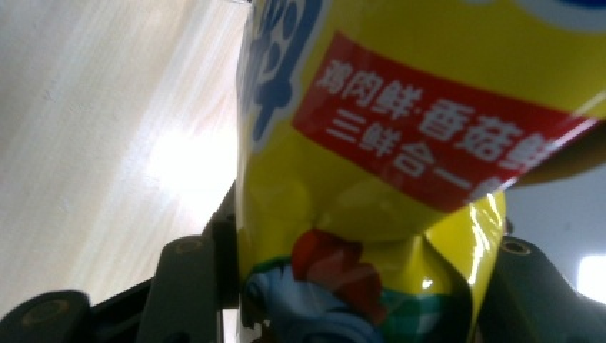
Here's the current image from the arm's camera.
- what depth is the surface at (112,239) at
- About 19.3 centimetres.
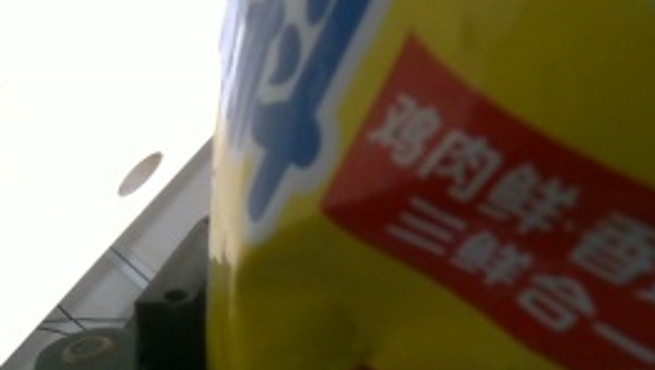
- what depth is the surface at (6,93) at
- About 26.2 centimetres.
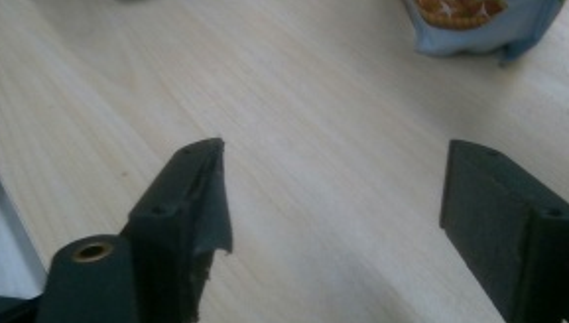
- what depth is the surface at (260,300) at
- About 14.0 centimetres.
